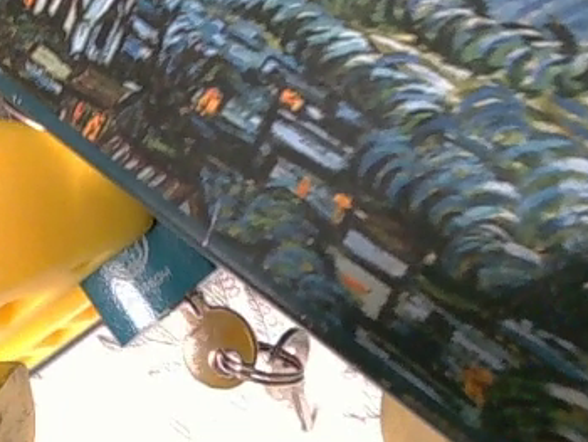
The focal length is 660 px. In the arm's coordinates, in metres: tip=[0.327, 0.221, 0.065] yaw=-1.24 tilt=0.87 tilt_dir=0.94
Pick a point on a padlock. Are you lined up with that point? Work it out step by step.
Padlock: pixel (147, 283)
Going straight down, the gripper lands at: (348, 360)
Gap right in the image: about -0.017 m
Gap up in the image: about 0.015 m
Image right, in the arm's axes = (cos(yaw), sin(yaw)) = (cos(-1.24), sin(-1.24)) = (0.325, -0.946)
Image up, in the arm's axes = (-sin(yaw), cos(yaw)) = (0.946, 0.325)
Move = gap right * image right + gap up * image up = -0.017 * (0.325, -0.946) + 0.015 * (0.946, 0.325) = (0.009, 0.021) m
Target = tip + move = (0.327, 0.221) + (0.009, 0.021) = (0.336, 0.242) m
Length of the move = sqrt(0.009^2 + 0.021^2) = 0.023 m
Lined up (within 0.02 m)? 0.023 >= 0.02, so no
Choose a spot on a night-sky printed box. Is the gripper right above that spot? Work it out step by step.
Night-sky printed box: pixel (365, 39)
Going straight down, the gripper lands at: (348, 360)
Gap right in the image: about 0.034 m
Gap up in the image: about 0.037 m
Image right, in the arm's axes = (cos(yaw), sin(yaw)) = (cos(-1.24), sin(-1.24)) = (0.325, -0.946)
Image up, in the arm's axes = (-sin(yaw), cos(yaw)) = (0.946, 0.325)
Move = gap right * image right + gap up * image up = 0.034 * (0.325, -0.946) + 0.037 * (0.946, 0.325) = (0.046, -0.020) m
Target = tip + move = (0.327, 0.221) + (0.046, -0.020) = (0.373, 0.201) m
Length of the move = sqrt(0.046^2 + (-0.020)^2) = 0.050 m
Lined up (within 0.02 m)? 0.050 >= 0.02, so no
